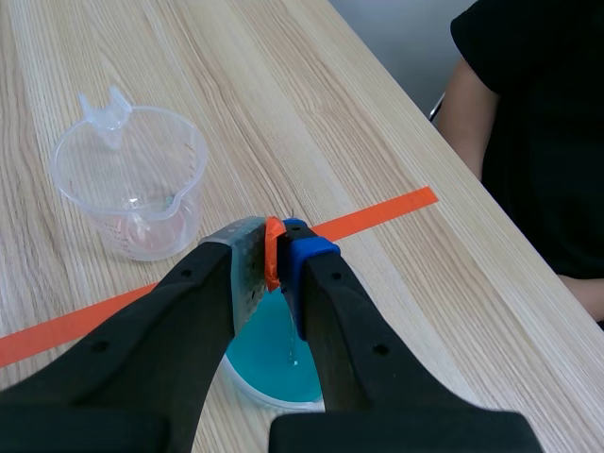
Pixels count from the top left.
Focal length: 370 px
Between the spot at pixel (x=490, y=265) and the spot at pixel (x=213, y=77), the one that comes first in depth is the spot at pixel (x=490, y=265).
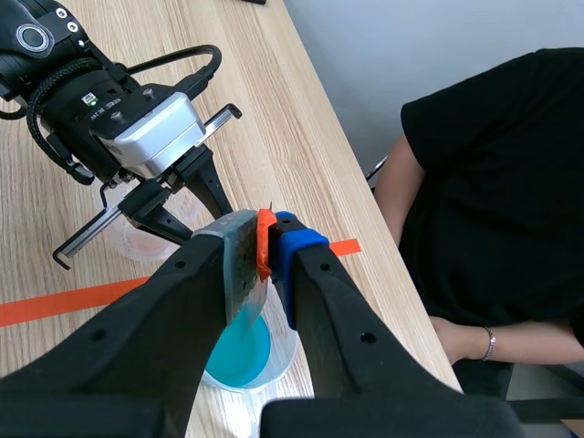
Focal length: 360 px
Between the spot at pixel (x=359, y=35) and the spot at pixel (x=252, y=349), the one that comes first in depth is the spot at pixel (x=252, y=349).
